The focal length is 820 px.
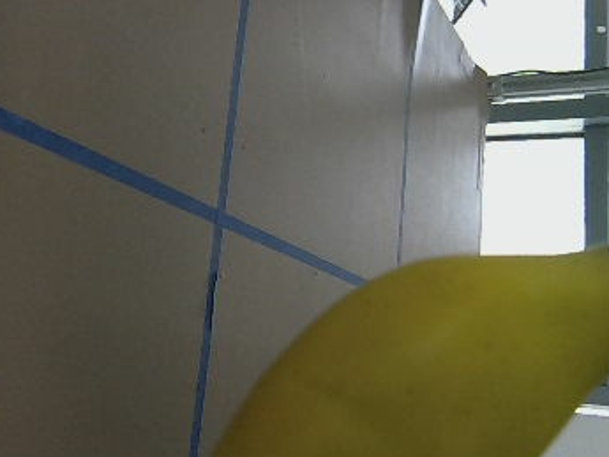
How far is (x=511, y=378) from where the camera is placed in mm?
170

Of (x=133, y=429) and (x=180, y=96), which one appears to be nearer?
(x=133, y=429)

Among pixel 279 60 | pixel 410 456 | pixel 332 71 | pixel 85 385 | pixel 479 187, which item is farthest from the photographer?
pixel 479 187

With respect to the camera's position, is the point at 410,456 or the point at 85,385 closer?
the point at 410,456

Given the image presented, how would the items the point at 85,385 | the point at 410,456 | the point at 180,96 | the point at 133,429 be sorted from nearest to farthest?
the point at 410,456
the point at 85,385
the point at 133,429
the point at 180,96

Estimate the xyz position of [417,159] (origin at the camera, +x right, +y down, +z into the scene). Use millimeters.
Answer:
(131, -81, 983)

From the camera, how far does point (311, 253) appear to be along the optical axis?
2.288ft

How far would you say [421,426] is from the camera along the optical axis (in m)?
0.161

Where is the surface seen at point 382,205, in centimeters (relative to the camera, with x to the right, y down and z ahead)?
(7.9, -2.4, 86.4)

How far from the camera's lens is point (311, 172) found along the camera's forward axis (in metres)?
0.696

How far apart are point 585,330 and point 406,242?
0.762 m

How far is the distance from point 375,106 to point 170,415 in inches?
17.51

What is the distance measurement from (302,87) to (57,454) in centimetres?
37.7

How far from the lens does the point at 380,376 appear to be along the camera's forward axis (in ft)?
0.540

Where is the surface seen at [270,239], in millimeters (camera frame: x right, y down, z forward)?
(-26, 8, 627)

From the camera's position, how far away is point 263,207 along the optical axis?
24.26 inches

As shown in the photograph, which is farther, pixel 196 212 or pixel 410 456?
pixel 196 212

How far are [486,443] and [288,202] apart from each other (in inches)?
19.55

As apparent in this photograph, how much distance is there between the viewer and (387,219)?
0.882m

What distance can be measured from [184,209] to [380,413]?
0.365 meters

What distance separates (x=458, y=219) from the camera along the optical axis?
116.1 centimetres

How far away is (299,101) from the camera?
2.202 ft

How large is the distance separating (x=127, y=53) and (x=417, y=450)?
34.9 cm
